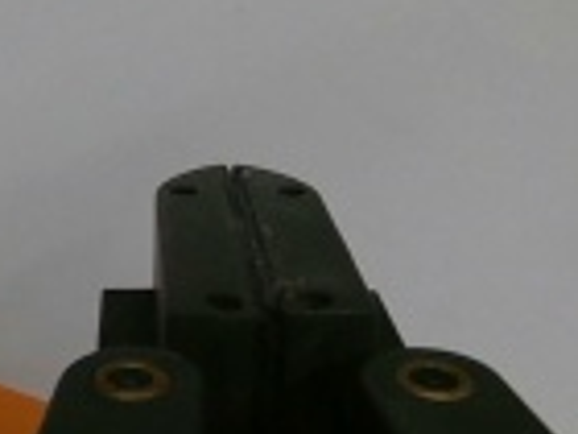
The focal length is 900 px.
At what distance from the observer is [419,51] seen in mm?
204

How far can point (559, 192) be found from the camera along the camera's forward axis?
0.195 m

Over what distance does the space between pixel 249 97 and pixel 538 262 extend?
6.6 cm

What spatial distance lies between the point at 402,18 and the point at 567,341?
7.9 centimetres

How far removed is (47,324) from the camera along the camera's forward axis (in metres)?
0.145

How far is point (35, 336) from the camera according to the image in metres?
0.143

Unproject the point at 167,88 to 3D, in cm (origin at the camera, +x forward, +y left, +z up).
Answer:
(17.7, 2.5, 2.5)

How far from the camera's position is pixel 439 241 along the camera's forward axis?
179mm

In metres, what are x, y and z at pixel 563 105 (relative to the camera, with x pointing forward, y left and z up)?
(0.209, -0.060, 0.025)

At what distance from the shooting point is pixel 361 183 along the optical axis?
0.591 ft

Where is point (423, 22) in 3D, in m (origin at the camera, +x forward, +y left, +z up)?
(0.209, -0.029, 0.044)

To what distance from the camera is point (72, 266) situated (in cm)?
15.2

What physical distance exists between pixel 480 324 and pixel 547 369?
0.014m

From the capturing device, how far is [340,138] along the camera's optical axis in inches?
7.25

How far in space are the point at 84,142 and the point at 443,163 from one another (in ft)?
0.241

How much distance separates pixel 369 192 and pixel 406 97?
2.7 cm

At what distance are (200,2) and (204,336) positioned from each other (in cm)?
13.0

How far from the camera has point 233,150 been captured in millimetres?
174
